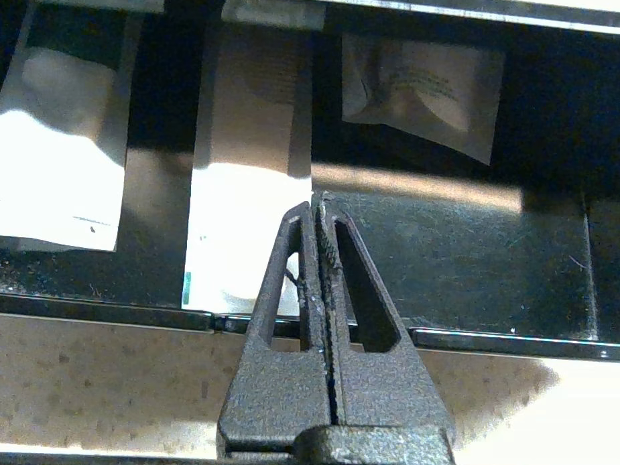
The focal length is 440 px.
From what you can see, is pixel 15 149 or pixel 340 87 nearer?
pixel 15 149

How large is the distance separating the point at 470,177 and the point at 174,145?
0.102 meters

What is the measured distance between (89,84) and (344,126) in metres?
0.084

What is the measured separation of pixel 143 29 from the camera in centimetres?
14.4

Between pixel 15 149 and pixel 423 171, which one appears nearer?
pixel 15 149

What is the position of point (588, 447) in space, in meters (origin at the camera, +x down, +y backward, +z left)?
(0.068, -0.143, -0.088)

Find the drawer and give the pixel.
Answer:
(452, 260)

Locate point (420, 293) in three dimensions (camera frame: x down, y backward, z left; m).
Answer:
(0.020, -0.146, -0.036)

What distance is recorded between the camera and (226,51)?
0.148 metres

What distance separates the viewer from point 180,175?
139mm

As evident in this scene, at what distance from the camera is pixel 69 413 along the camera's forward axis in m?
0.130

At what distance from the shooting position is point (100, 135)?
0.136 m

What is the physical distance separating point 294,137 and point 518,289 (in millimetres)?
90

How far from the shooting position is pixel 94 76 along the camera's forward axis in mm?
136

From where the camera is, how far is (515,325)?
147mm

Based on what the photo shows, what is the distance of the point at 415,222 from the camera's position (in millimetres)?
151

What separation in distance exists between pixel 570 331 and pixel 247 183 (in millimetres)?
116
